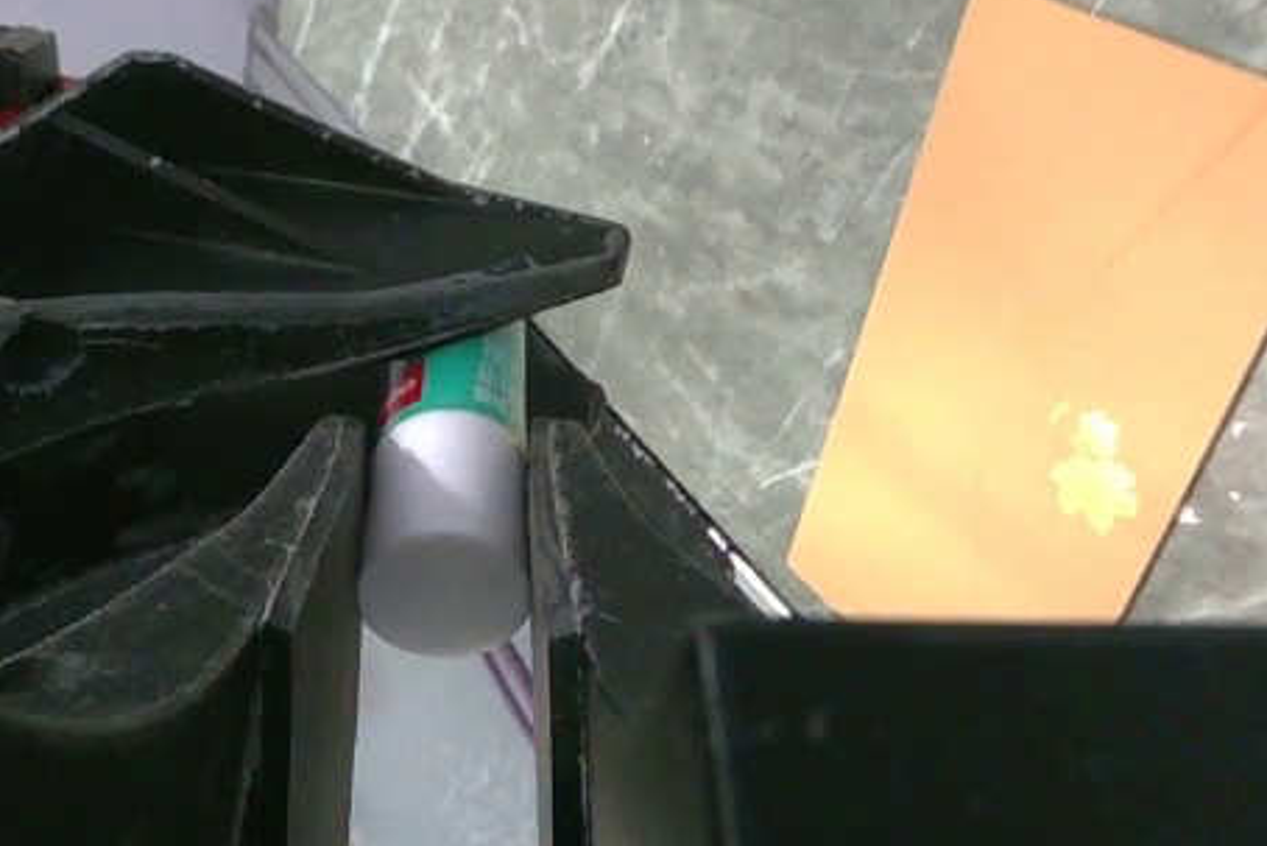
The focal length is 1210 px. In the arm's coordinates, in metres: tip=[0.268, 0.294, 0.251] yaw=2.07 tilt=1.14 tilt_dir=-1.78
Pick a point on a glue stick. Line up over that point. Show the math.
Glue stick: pixel (442, 584)
Spot straight below the gripper: (463, 436)
Offset right in the picture ≈ 0.018 m
Offset up in the picture ≈ -0.009 m
Picture right, in the arm's axes = (cos(yaw), sin(yaw)) = (cos(2.07), sin(2.07)) = (-0.479, 0.878)
Picture up, in the arm's axes = (-sin(yaw), cos(yaw)) = (-0.878, -0.479)
Move = offset right × picture right + offset up × picture up = 0.018 × (-0.479, 0.878) + (-0.009) × (-0.878, -0.479) = (-0.001, 0.020) m
New position = tip + move = (0.268, 0.294) + (-0.001, 0.020) = (0.267, 0.314) m
Length of the move = √((-0.001)² + 0.020²) = 0.02002 m
Lined up to begin with (within 0.02 m)? 0.02002 ≥ 0.02, so no
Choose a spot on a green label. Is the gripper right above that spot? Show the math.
Green label: pixel (467, 375)
Spot straight below the gripper: (463, 436)
Offset right in the picture ≈ -0.003 m
Offset up in the picture ≈ 0.006 m
Picture right, in the arm's axes = (cos(yaw), sin(yaw)) = (cos(2.07), sin(2.07)) = (-0.479, 0.878)
Picture up, in the arm's axes = (-sin(yaw), cos(yaw)) = (-0.878, -0.479)
Move = offset right × picture right + offset up × picture up = -0.003 × (-0.479, 0.878) + 0.006 × (-0.878, -0.479) = (-0.004, -0.006) m
New position = tip + move = (0.268, 0.294) + (-0.004, -0.006) = (0.264, 0.288) m
Length of the move = √((-0.004)² + (-0.006)²) = 0.007 m
Lined up (within 0.02 m)? 0.007 < 0.02, so yes
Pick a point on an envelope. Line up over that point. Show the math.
Envelope: pixel (1126, 185)
Spot straight below the gripper: (463, 436)
Offset right in the picture ≈ -0.060 m (as if seen from straight overhead; perspective puts the point's pixel right of the landing spot)
Offset up in the picture ≈ 0.004 m
Picture right, in the arm's axes = (cos(yaw), sin(yaw)) = (cos(2.07), sin(2.07)) = (-0.479, 0.878)
Picture up, in the arm's axes = (-sin(yaw), cos(yaw)) = (-0.878, -0.479)
Move = offset right × picture right + offset up × picture up = -0.060 × (-0.479, 0.878) + 0.004 × (-0.878, -0.479) = (0.025, -0.055) m
New position = tip + move = (0.268, 0.294) + (0.025, -0.055) = (0.293, 0.239) m
Length of the move = √(0.025² + (-0.055)²) = 0.060 m
Lined up to begin with (within 0.02 m)? 0.060 ≥ 0.02, so no
